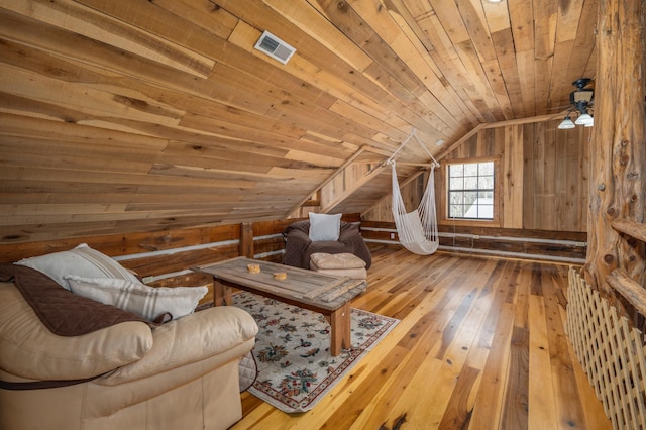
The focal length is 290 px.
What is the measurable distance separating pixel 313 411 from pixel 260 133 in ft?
6.28

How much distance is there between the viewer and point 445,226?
5184mm

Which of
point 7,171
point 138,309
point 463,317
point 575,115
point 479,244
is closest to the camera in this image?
point 138,309

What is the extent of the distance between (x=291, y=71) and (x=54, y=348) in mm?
1795

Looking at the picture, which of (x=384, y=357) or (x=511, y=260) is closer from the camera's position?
(x=384, y=357)

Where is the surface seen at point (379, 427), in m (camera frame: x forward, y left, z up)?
(1.35, -0.26, -0.99)

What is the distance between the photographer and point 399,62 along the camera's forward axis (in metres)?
2.21

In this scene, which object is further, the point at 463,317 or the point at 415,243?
the point at 415,243

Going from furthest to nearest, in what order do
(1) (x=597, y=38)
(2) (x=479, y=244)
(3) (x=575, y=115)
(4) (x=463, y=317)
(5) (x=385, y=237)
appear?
(5) (x=385, y=237)
(2) (x=479, y=244)
(3) (x=575, y=115)
(4) (x=463, y=317)
(1) (x=597, y=38)

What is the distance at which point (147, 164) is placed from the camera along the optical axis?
202 centimetres

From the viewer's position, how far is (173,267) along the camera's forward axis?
2.98 meters

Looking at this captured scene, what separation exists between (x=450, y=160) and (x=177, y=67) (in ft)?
15.1

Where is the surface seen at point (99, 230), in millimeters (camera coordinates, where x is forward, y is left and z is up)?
(2402, 1861, -130)

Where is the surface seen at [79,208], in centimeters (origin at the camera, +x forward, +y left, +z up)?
(208, 175, 5)

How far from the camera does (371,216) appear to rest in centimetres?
593

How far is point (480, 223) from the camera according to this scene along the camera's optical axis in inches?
190

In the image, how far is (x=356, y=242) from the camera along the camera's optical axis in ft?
13.0

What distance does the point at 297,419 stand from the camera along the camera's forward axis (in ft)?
4.60

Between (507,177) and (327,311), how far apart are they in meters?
4.16

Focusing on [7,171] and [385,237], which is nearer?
[7,171]

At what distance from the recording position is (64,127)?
5.00ft

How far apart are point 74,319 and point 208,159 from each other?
1.56 metres

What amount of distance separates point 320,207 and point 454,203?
2468 millimetres
